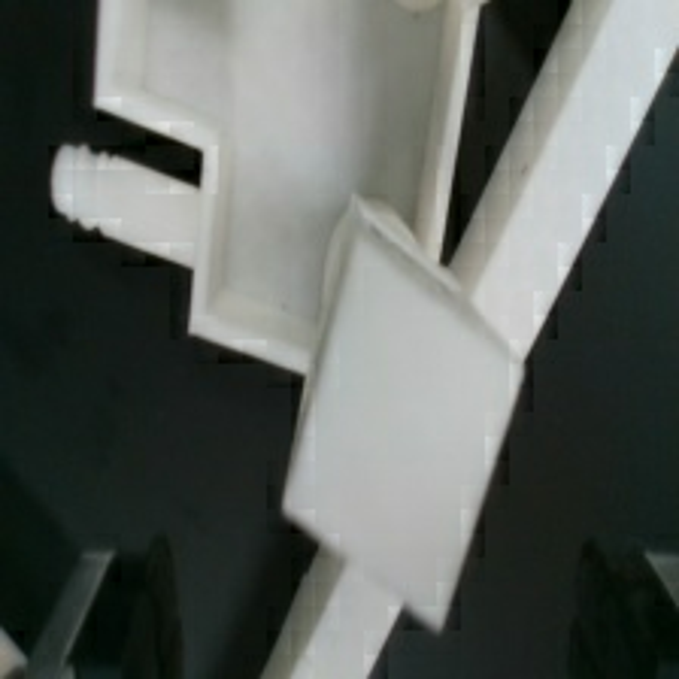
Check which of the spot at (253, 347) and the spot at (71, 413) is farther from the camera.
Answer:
the spot at (71, 413)
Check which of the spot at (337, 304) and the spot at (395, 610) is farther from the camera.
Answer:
the spot at (395, 610)
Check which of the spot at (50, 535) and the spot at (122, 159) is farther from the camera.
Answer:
the spot at (50, 535)
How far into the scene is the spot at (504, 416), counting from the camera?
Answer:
0.078m
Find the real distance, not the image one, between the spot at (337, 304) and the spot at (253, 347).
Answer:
0.074m
